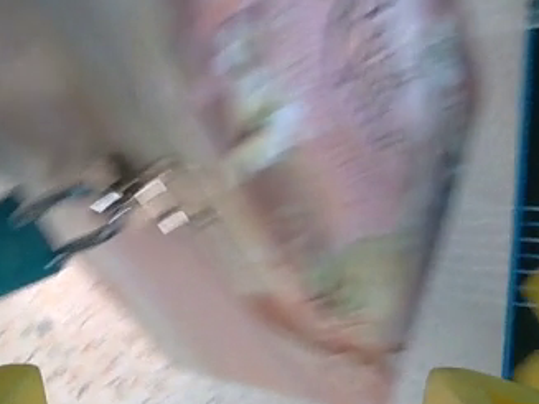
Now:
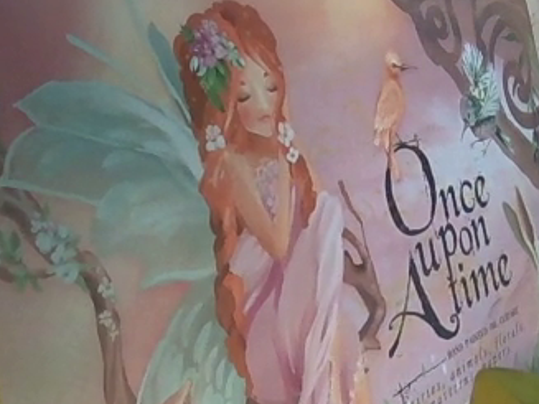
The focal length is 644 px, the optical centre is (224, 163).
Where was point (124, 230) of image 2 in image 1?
out of view
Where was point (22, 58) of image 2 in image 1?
out of view
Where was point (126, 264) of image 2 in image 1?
out of view
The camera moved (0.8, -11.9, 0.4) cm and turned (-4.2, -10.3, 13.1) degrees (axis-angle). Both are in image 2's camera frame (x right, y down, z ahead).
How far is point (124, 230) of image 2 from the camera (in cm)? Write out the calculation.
Same point in image 1: out of view, so can't triangulate
Depth ≈ 12.1 cm
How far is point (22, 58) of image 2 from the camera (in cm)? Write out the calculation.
Same point in image 1: out of view, so can't triangulate
Depth ≈ 11.3 cm
